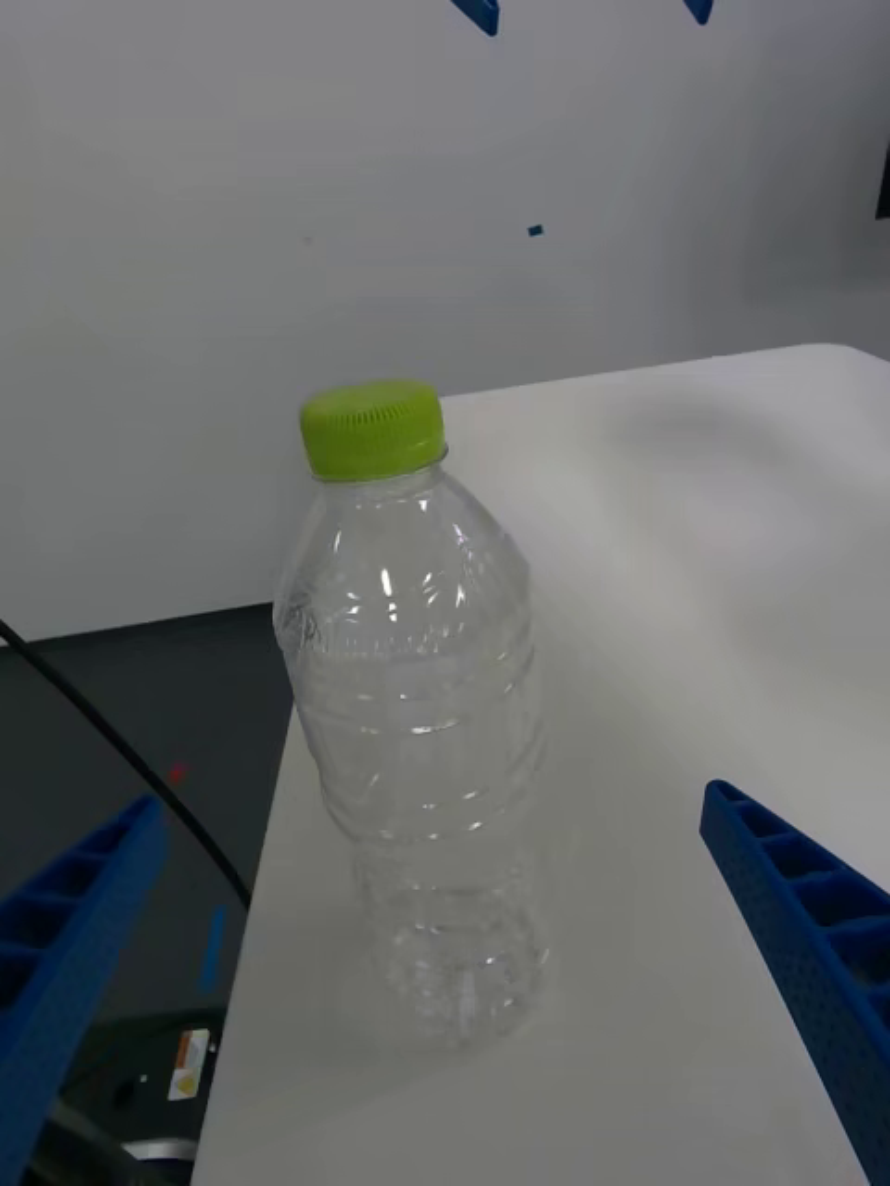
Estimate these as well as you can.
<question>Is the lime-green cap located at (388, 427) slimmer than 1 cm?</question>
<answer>no</answer>
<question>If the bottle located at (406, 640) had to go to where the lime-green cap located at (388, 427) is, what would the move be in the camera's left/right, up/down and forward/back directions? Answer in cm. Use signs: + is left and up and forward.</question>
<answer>[+0.3, +4.4, -0.8]</answer>
